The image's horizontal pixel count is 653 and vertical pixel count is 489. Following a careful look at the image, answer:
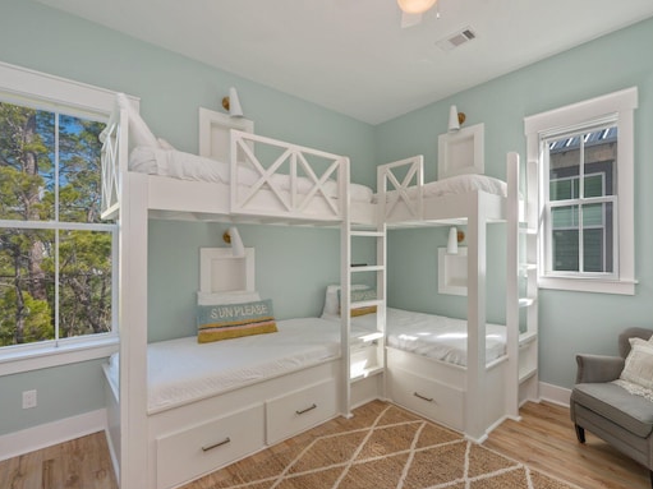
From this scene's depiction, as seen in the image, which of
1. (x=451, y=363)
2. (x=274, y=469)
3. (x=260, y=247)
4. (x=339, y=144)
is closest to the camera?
(x=274, y=469)

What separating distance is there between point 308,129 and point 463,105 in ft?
5.89

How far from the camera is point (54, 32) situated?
261cm

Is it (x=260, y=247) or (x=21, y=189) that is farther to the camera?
(x=260, y=247)

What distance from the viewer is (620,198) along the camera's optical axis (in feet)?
8.58

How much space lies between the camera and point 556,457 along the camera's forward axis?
2234 mm

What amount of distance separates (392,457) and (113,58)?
3735 millimetres

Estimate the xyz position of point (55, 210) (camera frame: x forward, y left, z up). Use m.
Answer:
(2.73, 2.08, 0.27)

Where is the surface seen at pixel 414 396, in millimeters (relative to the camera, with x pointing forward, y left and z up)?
(2924, -779, -1329)

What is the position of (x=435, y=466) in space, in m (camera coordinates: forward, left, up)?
(2.20, -0.72, -1.46)

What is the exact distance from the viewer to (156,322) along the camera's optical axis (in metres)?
3.02

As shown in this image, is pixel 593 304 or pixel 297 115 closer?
pixel 593 304

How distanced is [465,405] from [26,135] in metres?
3.89

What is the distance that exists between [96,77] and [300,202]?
191 centimetres

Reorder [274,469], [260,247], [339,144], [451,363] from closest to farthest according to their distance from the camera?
[274,469] < [451,363] < [260,247] < [339,144]

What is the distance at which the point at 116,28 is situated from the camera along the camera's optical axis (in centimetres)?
282

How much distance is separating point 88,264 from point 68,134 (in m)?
1.05

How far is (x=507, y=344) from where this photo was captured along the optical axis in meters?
2.81

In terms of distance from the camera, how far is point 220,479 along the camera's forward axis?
215 cm

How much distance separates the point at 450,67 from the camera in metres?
3.20

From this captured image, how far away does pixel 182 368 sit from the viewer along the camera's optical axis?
2.29m

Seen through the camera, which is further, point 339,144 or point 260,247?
point 339,144

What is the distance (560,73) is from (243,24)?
281 cm
